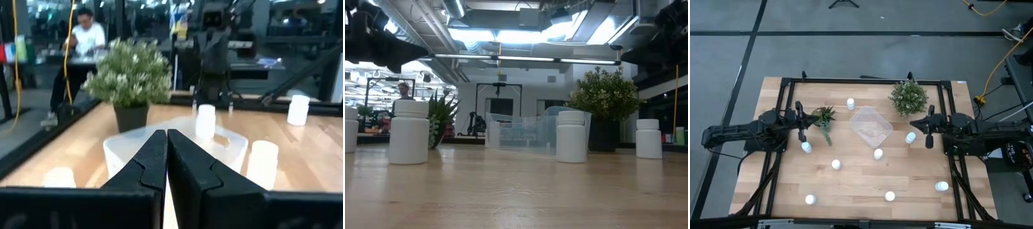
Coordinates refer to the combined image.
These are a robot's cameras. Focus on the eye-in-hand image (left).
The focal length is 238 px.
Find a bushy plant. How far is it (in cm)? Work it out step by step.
Location: (130, 75)
Edge pixels: (97, 70), (170, 75)
Span in pixels = sqrt((170 - 97)**2 + (75 - 70)**2) = 73 px
Real span ~ 16.0 cm
Depth = focal length * real span / span in pixels = 238 * 16.0 / 73 = 52.2 cm
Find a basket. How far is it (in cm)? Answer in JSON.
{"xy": [120, 145], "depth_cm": 38.4}
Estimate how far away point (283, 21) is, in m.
2.94
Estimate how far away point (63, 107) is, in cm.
68.4
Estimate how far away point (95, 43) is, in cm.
285.2
